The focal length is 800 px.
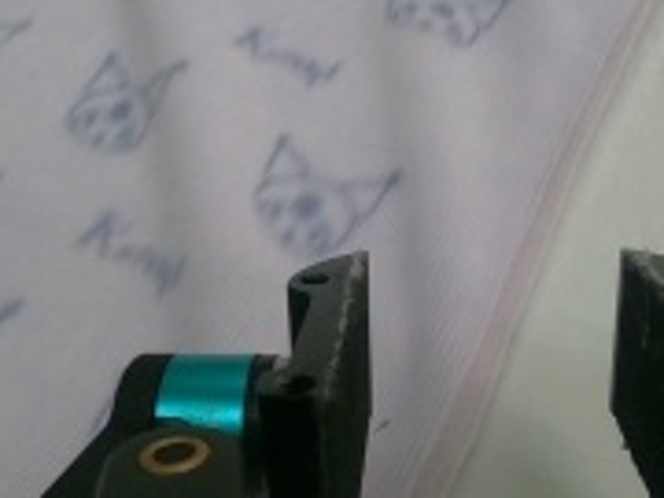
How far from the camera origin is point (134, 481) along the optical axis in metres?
0.065

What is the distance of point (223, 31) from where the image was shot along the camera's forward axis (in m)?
0.193

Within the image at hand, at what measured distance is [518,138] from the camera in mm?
161

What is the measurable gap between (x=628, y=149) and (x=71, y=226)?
11.1cm

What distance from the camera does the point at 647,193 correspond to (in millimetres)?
148

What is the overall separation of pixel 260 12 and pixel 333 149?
4.9 cm

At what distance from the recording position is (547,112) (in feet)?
0.538

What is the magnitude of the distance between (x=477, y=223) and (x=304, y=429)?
0.287ft

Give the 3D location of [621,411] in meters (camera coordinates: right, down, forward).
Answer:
(0.041, 0.023, 0.108)

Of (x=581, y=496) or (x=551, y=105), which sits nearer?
(x=581, y=496)

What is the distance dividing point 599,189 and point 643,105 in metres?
0.025

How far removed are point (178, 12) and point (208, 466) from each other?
0.154 meters

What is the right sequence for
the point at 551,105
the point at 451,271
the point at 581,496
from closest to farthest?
the point at 581,496 → the point at 451,271 → the point at 551,105

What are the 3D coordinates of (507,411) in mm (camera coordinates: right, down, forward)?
(29, 26, 127)

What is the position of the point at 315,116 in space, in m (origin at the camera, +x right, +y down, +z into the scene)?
(-0.003, -0.028, 0.173)

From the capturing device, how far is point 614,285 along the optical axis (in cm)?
13.8

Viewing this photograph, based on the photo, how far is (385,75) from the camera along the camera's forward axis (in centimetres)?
17.7

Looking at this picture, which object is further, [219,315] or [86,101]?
[86,101]

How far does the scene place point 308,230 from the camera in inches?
6.10

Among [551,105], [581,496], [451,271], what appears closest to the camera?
[581,496]

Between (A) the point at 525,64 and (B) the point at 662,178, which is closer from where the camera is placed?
(B) the point at 662,178

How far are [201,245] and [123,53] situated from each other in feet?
0.202

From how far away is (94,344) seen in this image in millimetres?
147
